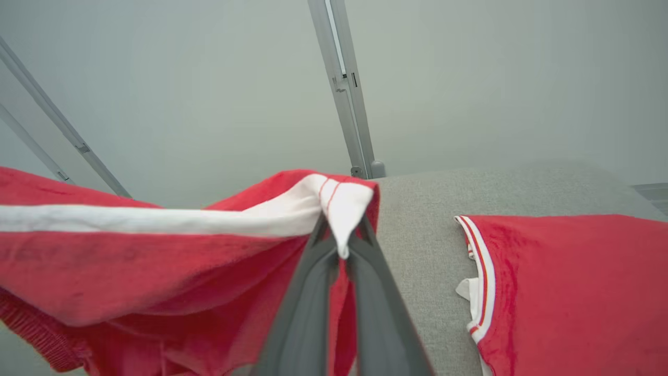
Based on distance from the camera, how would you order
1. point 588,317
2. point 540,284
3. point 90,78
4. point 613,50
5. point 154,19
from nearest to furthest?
point 588,317, point 540,284, point 613,50, point 154,19, point 90,78

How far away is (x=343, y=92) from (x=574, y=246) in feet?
1.879

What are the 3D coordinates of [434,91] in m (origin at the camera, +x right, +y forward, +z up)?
(0.250, 0.640, 0.239)

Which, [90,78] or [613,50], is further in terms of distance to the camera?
[90,78]

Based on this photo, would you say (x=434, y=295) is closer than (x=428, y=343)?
No

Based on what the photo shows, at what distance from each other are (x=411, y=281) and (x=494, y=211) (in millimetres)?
166

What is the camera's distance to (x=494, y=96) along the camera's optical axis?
0.617 m

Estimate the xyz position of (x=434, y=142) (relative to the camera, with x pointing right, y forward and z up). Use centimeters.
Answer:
(28.1, 72.1, 12.6)

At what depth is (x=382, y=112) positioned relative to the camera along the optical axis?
700 millimetres

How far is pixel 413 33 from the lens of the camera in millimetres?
575

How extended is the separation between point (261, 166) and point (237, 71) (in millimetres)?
302

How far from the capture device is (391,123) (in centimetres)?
71.4

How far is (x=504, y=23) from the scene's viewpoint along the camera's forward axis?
52.8 centimetres

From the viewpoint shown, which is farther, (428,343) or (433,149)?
(433,149)

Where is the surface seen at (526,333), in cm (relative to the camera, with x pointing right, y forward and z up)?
(16.1, 20.9, -12.2)

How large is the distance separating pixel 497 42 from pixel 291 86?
1.620 feet

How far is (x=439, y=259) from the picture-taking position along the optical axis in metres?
0.314

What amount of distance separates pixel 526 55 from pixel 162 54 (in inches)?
35.86

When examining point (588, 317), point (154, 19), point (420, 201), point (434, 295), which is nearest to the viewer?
point (588, 317)

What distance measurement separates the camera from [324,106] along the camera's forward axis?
0.712 metres

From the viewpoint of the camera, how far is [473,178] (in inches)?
17.12

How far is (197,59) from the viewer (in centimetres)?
69.0

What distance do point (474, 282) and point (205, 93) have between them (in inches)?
31.47
